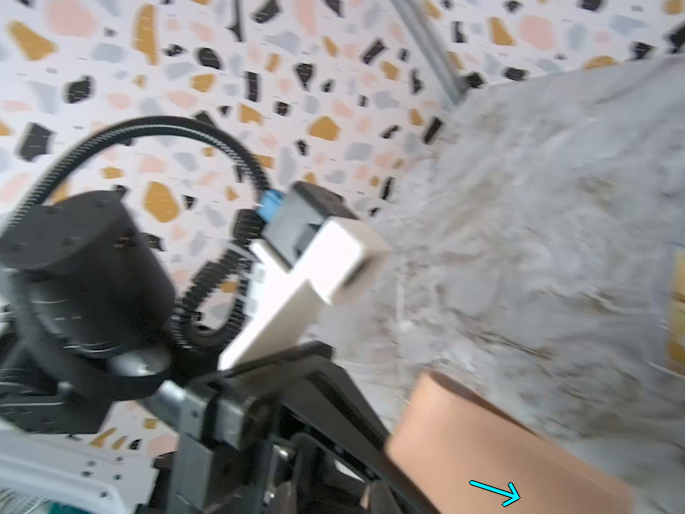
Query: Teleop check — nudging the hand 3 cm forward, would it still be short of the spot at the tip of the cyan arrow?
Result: no
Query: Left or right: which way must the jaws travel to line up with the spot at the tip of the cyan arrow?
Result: right
